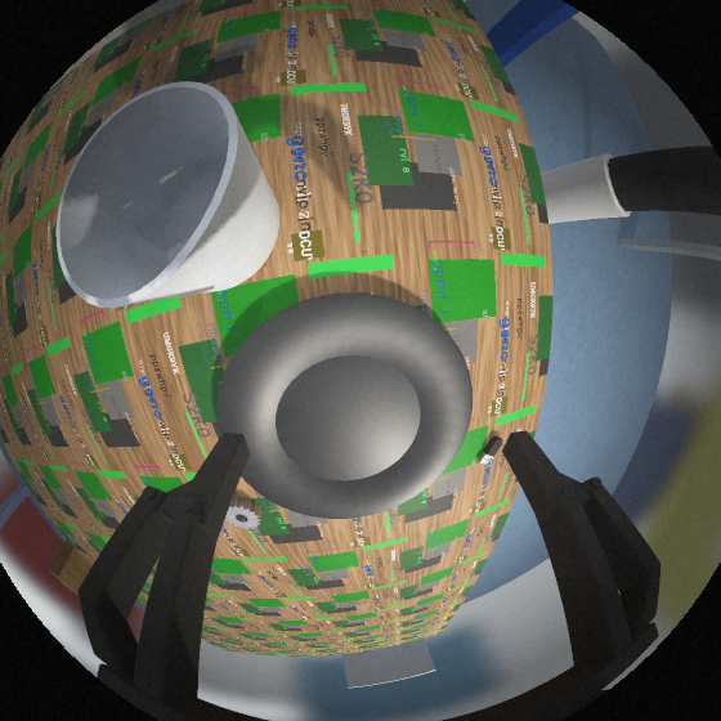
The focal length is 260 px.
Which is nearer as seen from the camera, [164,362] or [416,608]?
[164,362]

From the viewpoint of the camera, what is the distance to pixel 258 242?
0.114 meters

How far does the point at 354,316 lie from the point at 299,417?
85 mm

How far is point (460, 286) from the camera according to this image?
17.9 centimetres

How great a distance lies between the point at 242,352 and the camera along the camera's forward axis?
0.502 feet

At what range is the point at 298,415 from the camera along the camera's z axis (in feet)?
0.601

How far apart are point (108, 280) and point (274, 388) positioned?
0.413ft

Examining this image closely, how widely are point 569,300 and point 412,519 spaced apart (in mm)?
1578

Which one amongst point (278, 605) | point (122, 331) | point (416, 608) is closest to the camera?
point (122, 331)

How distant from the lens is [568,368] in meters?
1.290

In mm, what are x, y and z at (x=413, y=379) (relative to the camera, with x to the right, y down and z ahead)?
(40, 14, 189)

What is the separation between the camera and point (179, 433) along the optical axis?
17.5cm

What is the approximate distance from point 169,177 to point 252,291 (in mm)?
100

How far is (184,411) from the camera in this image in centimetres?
17.1

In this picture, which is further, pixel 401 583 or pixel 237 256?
pixel 401 583

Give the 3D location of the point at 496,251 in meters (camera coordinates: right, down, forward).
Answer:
(0.110, -0.088, 0.175)

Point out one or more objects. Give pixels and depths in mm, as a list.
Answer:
- mug (165, 201): 112 mm
- plate (346, 404): 187 mm
- gear (243, 509): 192 mm
- USB stick (491, 449): 225 mm

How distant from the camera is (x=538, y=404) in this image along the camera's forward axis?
233 millimetres
